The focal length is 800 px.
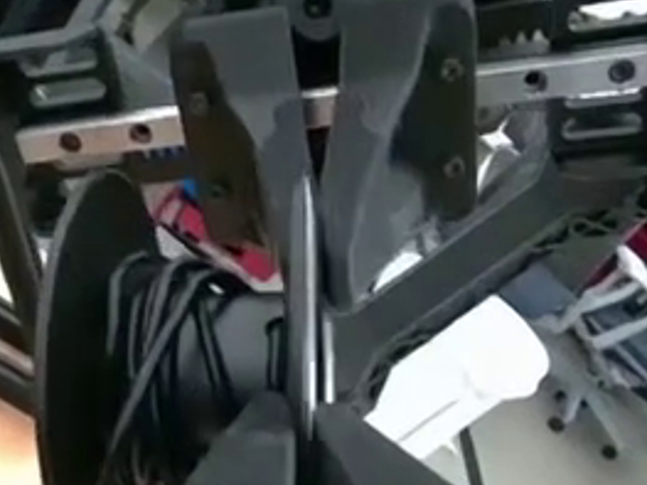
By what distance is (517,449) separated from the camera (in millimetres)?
3064

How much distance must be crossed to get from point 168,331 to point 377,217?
5.9 cm

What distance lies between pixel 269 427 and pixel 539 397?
372.4cm

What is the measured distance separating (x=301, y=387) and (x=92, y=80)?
143 mm

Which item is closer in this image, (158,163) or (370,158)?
(370,158)

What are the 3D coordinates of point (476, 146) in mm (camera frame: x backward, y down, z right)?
(-199, -23, 36)

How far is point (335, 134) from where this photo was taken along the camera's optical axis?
0.538 ft

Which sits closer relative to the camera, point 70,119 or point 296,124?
point 296,124

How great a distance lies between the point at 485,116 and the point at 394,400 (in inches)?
64.87

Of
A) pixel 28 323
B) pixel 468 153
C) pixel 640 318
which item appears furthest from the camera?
pixel 640 318

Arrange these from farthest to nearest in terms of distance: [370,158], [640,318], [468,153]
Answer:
[640,318], [468,153], [370,158]

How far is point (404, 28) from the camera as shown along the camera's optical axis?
18.3 cm

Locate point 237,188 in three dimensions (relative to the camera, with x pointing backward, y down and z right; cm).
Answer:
(-19.6, -1.3, -2.2)

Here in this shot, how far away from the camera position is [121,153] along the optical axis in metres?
0.220

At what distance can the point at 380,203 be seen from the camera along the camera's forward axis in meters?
0.165

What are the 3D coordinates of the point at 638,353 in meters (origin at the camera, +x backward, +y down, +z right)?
(-3.525, 0.478, 1.320)

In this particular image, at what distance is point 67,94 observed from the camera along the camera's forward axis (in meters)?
0.216

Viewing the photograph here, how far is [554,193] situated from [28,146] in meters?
0.144

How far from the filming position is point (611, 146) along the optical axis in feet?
0.729

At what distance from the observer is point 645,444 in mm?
4037

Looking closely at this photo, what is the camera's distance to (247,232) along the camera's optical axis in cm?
20.1

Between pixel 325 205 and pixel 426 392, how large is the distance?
66.12 inches
